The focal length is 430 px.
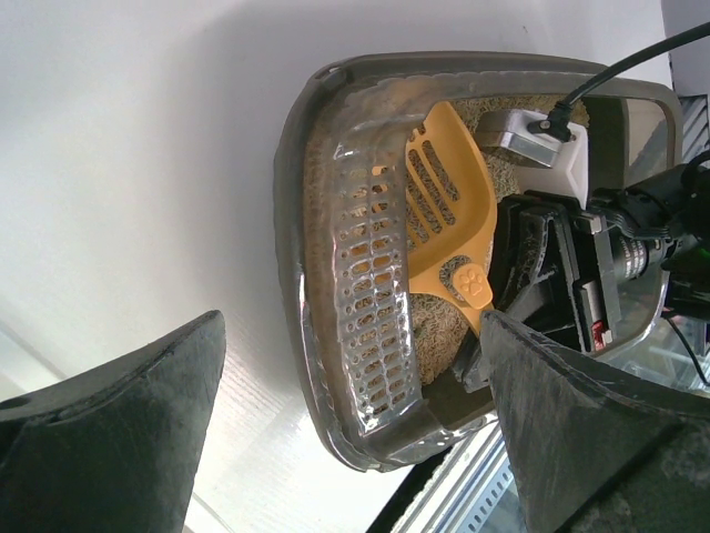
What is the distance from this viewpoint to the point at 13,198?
20.0 centimetres

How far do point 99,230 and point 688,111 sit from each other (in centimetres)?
76.3

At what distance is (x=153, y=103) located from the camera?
0.227 meters

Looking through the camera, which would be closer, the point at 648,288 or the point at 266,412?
the point at 266,412

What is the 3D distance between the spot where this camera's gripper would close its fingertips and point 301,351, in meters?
0.094

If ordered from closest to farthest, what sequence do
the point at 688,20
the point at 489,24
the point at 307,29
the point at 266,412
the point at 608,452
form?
1. the point at 608,452
2. the point at 307,29
3. the point at 266,412
4. the point at 489,24
5. the point at 688,20

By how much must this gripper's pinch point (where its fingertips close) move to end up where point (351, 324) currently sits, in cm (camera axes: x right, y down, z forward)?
(-0.2, 1.3, 8.9)

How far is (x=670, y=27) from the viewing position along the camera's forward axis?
56.9 cm

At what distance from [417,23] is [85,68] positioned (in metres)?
0.223

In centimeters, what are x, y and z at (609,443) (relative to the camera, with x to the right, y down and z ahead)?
(4.3, 3.0, 7.3)

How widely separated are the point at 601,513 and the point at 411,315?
189mm

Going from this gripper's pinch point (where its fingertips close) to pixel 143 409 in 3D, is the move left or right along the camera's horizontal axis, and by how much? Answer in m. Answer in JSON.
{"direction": "left", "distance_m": 0.044}

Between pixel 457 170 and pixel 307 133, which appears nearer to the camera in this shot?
pixel 307 133

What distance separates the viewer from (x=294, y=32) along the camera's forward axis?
0.264 meters

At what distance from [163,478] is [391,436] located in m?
0.183

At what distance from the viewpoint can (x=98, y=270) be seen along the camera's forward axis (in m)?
0.225

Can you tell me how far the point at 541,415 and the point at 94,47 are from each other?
247 mm

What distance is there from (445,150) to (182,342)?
0.195 metres

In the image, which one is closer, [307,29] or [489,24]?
[307,29]

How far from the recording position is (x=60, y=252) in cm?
21.4

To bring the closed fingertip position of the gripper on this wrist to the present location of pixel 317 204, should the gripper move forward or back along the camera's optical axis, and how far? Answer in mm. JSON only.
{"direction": "forward", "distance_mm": 64}

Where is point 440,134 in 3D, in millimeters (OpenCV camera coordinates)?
(49, -78, 253)

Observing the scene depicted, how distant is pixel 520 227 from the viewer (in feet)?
0.869

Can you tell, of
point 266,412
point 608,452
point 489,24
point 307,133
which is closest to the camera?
point 608,452

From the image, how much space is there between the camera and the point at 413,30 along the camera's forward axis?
1.031 ft

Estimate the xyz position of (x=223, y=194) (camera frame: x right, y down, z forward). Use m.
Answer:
(-0.080, -0.043, 0.256)

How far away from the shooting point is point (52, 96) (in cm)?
20.2
